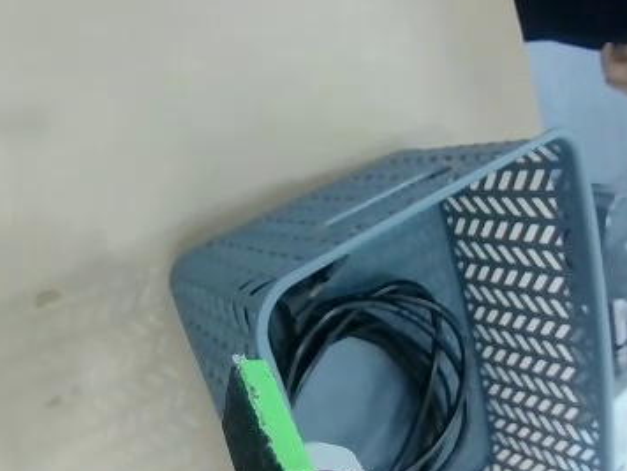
(1) how far is it the surface at 478,258 to the surface at 303,387
a: 6.6 centimeters b: 13.5 centimeters c: 27.7 centimeters d: 3.2 centimeters
Solution: b
(2) How far does the surface at 78,436 sit from the surface at 110,328?
a: 6.7 centimeters b: 12.7 centimeters
Solution: a
(3) What's the range from the camera to the surface at 478,258?
a: 67.5 centimeters b: 39.4 centimeters
Solution: b
(4) Depth estimate for the surface at 398,346, please.
a: 58.9 centimeters b: 38.5 centimeters
Solution: b
